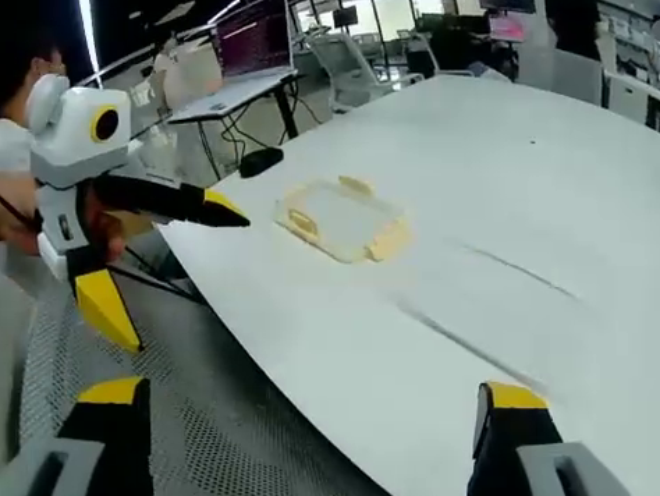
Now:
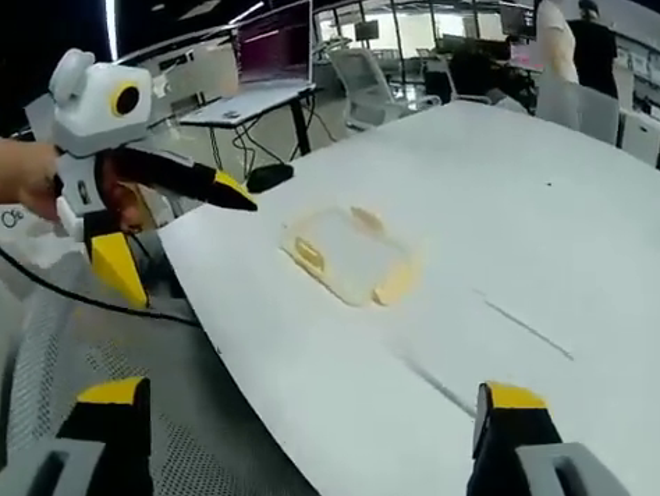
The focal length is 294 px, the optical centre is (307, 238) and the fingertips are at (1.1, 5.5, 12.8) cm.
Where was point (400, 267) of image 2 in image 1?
[391, 227]
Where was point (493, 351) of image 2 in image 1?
[490, 296]
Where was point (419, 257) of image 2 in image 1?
[410, 216]
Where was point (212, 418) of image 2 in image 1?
[226, 385]
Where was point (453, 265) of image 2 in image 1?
[442, 220]
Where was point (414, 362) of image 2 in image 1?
[410, 308]
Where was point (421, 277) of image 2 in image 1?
[411, 233]
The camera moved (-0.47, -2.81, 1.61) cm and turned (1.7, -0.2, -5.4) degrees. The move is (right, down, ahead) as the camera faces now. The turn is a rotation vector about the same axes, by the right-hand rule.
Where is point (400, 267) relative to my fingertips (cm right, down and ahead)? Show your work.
Match in image 1: (391, 227)
Lens distortion: too large to triangulate
Depth ≈ 32.7 cm
Right of the camera ≈ 10.7 cm
Down from the camera ≈ 3.4 cm
Offset = (right, down, depth) - fingertips = (10.7, 3.4, 32.7) - (1.1, 5.5, 12.8) = (9.6, -2.1, 19.9) cm
Would closing now pinch that exact spot? no
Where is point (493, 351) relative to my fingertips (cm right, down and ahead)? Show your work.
Match in image 1: (490, 296)
Lens distortion: too large to triangulate
Depth ≈ 21.6 cm
Right of the camera ≈ 17.0 cm
Down from the camera ≈ 10.4 cm
Offset = (right, down, depth) - fingertips = (17.0, 10.4, 21.6) - (1.1, 5.5, 12.8) = (15.9, 4.9, 8.8) cm
Would closing now pinch that exact spot? no
